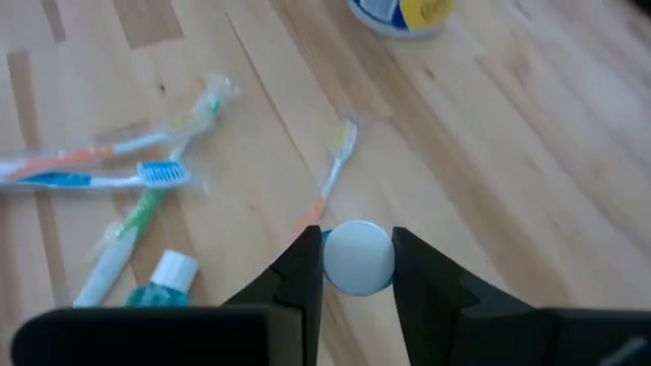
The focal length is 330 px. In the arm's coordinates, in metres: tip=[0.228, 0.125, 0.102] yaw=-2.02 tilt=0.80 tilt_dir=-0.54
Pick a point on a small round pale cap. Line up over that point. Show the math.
Small round pale cap: pixel (358, 258)
Spot straight below the gripper: (358, 240)
Error right in the image ≈ -0.002 m
Error up in the image ≈ -0.009 m
Image right, in the arm's axes = (cos(yaw), sin(yaw)) = (cos(-2.02), sin(-2.02)) = (-0.434, -0.901)
Image up, in the arm's axes = (-sin(yaw), cos(yaw)) = (0.901, -0.434)
Move = error right * image right + error up * image up = -0.002 * (-0.434, -0.901) + (-0.009) * (0.901, -0.434) = (-0.007, 0.006) m
Target = tip + move = (0.228, 0.125) + (-0.007, 0.006) = (0.221, 0.131) m
Length of the move = sqrt((-0.007)^2 + 0.006^2) = 0.009 m
Lined up to begin with (within 0.02 m)? 0.009 < 0.02, so yes
